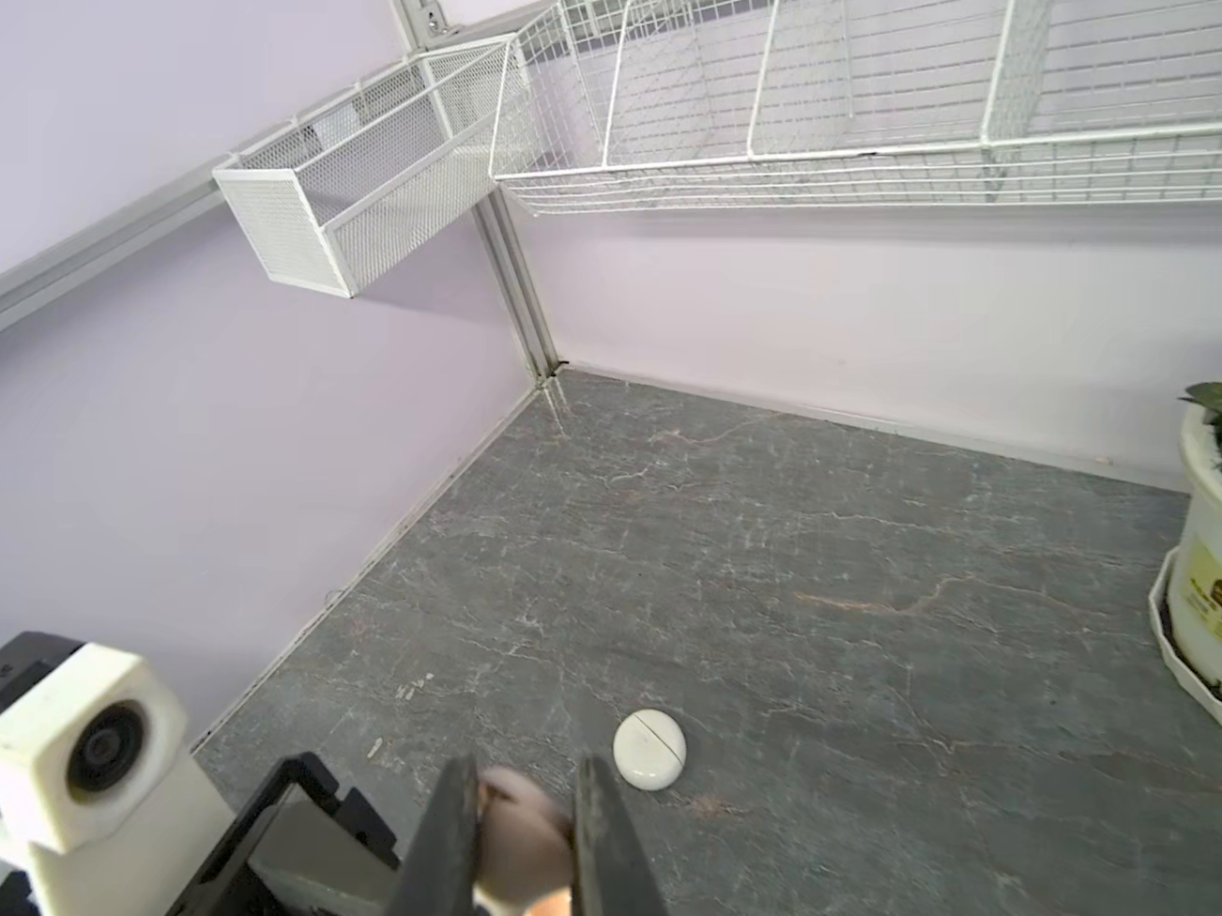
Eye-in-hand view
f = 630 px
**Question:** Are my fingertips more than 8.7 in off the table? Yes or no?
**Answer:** Yes

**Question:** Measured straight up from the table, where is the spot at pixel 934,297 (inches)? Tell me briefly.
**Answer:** It's 4.5 in up.

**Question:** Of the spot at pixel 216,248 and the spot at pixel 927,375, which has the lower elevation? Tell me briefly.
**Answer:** It's the spot at pixel 927,375.

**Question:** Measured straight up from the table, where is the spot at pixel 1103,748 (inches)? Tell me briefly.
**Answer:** Its height is 0.0 in.

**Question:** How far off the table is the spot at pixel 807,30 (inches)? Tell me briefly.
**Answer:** Its height is 12.7 in.

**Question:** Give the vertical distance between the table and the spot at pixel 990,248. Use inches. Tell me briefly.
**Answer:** It's 6.1 in up.

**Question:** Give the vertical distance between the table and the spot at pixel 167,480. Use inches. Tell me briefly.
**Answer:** It's 7.7 in up.

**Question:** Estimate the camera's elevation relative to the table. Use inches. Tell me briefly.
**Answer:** It's 17.6 in up.

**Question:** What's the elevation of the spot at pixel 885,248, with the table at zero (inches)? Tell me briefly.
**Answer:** Its height is 6.1 in.

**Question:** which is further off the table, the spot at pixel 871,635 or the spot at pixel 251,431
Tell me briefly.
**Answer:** The spot at pixel 251,431 is higher.

